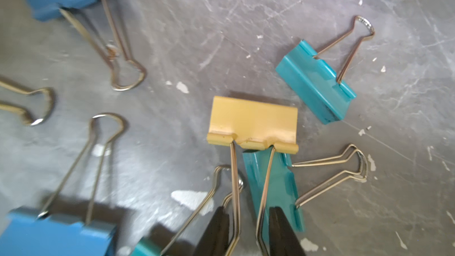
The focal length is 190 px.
[request] Given the gripper's current pointing direction, how far ahead of the fingertips is the single gold clip at (x=253, y=118) (millimeters)?
[reply] Something like 33 mm.
[request] Based on the hand-eye camera, up or down to aim at the single gold clip at (x=253, y=118)?
[reply] Go up.
[request] Sideways, where's the single gold clip at (x=253, y=118) compared to the fingertips (millimeters)?
[reply] My estimate is 4 mm right.
